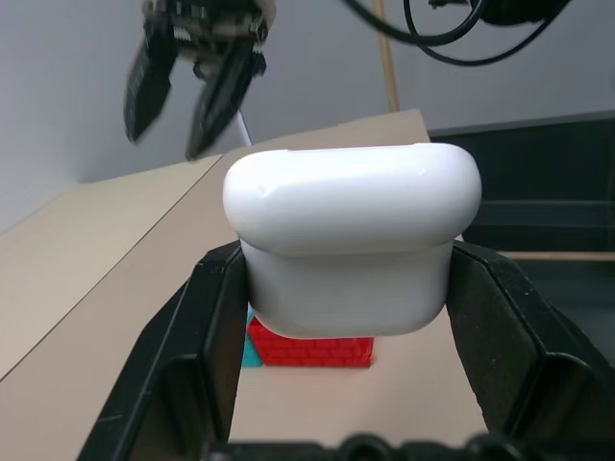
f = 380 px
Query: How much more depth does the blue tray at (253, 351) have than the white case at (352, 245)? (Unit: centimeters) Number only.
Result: 16.4
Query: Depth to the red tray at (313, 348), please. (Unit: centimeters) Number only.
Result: 22.5
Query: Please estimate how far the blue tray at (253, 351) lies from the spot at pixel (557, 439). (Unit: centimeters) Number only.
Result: 19.9
